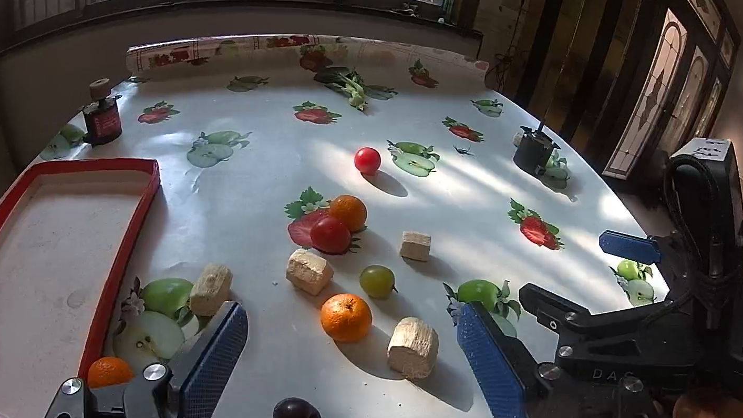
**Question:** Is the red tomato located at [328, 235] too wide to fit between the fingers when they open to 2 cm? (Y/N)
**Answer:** Y

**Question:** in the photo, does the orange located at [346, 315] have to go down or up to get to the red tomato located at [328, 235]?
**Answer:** up

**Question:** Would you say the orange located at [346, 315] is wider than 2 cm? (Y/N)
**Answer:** Y

